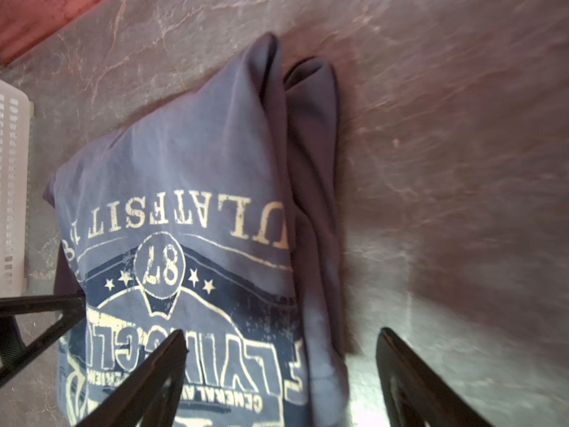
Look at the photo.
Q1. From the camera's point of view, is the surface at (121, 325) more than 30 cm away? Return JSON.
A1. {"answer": false}

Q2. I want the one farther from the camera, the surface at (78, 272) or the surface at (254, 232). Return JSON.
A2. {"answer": "surface at (78, 272)"}

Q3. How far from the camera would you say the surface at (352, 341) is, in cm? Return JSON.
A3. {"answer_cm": 12.7}

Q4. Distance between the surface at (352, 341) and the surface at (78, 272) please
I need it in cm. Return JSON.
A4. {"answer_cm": 19.2}

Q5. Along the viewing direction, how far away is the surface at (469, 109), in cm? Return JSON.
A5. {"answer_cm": 10.4}

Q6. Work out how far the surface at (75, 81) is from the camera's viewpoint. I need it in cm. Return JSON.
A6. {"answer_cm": 27.8}

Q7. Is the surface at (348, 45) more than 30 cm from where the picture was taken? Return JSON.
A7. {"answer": false}

